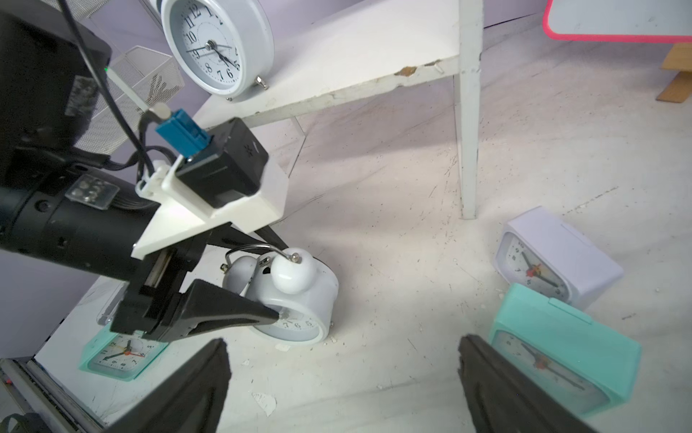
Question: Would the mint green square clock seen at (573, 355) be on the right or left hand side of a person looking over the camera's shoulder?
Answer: right

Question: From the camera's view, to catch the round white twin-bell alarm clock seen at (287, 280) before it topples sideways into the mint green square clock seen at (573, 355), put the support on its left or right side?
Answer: right

